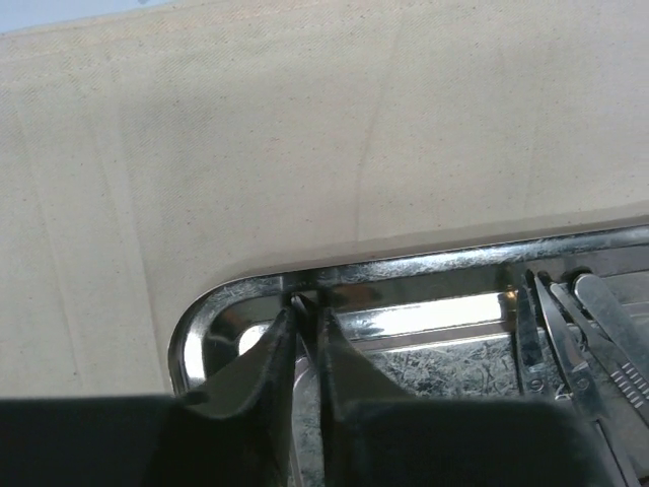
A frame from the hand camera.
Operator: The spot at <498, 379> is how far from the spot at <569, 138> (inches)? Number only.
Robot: 3.6
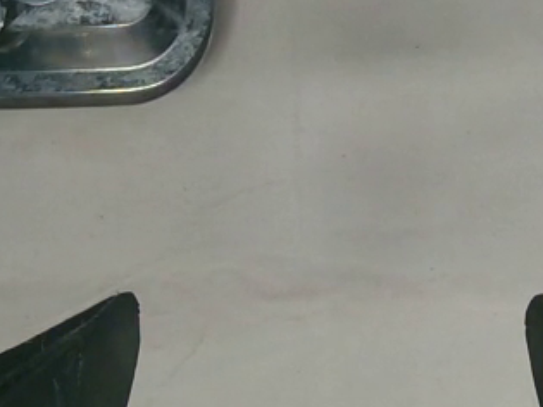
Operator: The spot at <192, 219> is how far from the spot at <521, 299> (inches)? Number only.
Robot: 5.0
